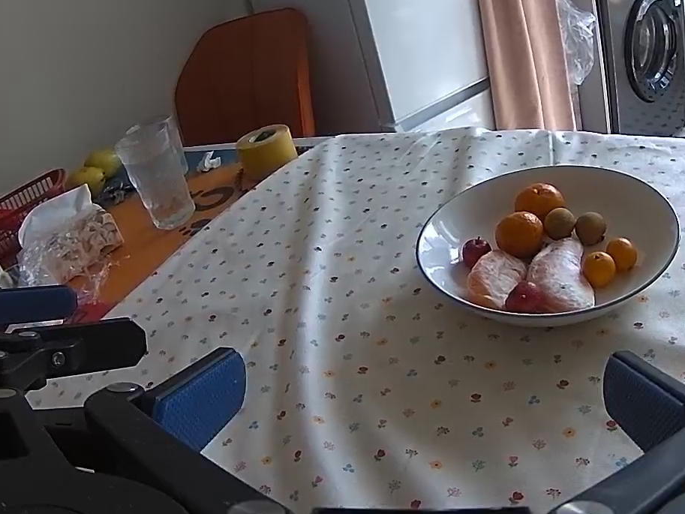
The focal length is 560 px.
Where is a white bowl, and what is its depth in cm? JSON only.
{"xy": [636, 213], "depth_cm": 43.4}
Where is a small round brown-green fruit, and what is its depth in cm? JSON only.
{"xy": [590, 226], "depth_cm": 43.3}
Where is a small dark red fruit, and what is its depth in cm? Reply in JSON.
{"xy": [473, 247], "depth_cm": 44.4}
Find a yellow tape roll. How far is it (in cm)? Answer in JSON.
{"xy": [265, 148], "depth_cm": 72.0}
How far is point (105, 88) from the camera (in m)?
1.25
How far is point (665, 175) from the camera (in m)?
0.52
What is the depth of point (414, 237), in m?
0.52
